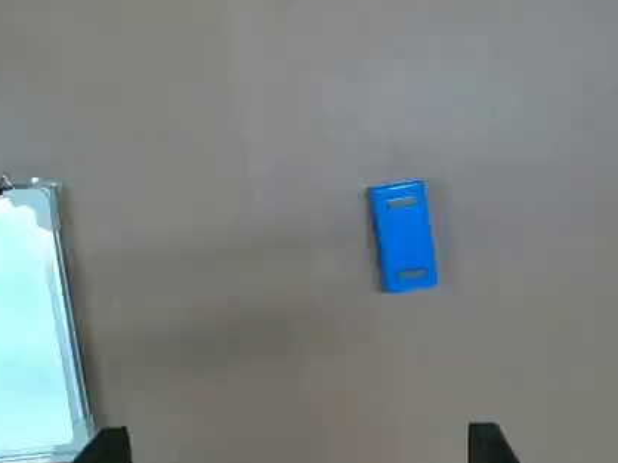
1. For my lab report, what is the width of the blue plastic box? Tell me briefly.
My estimate is 5.4 centimeters.
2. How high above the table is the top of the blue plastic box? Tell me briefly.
Its top is 3.1 centimeters up.
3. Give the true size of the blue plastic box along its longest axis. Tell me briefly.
Maybe 10.9 centimeters.
